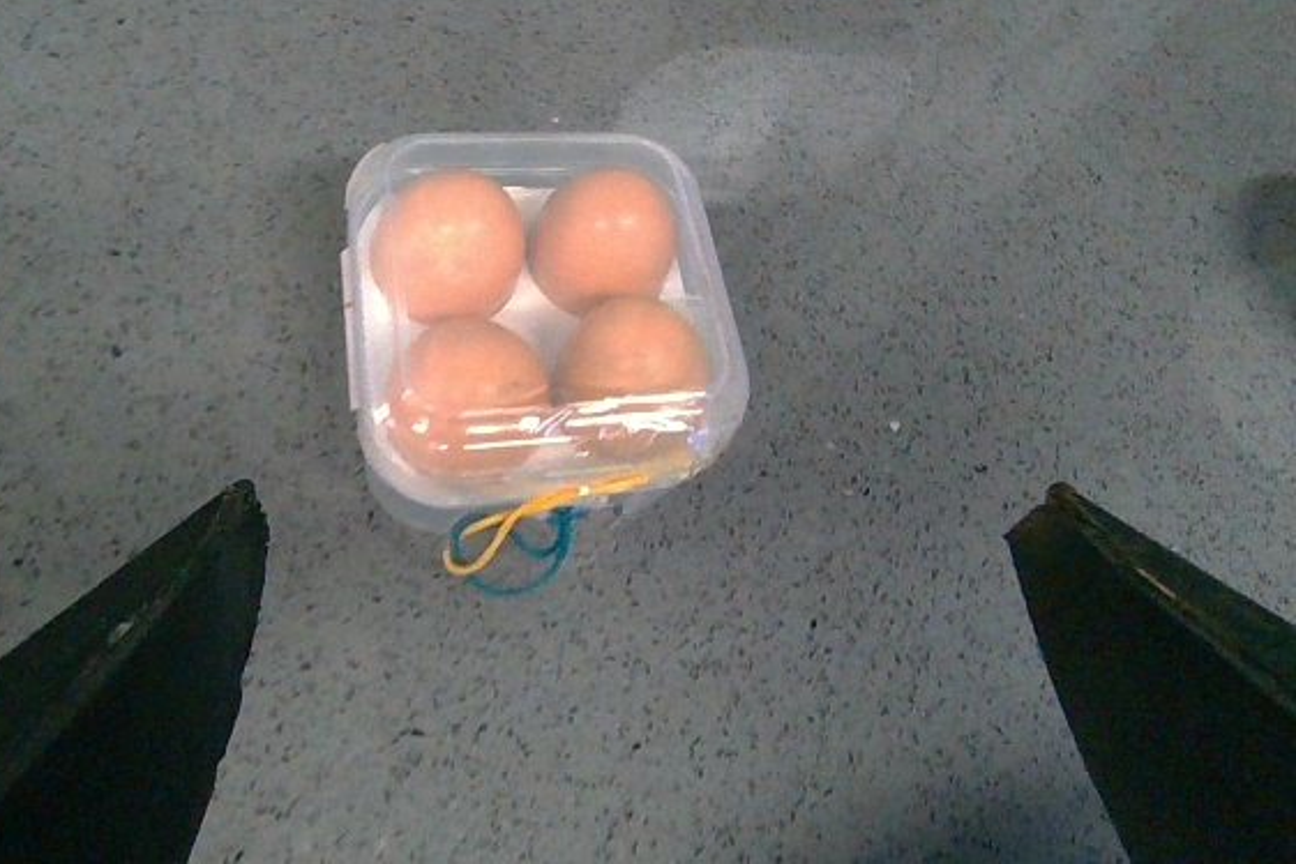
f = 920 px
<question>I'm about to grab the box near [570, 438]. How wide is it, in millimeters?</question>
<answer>98mm</answer>
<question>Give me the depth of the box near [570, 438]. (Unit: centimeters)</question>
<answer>22.3cm</answer>
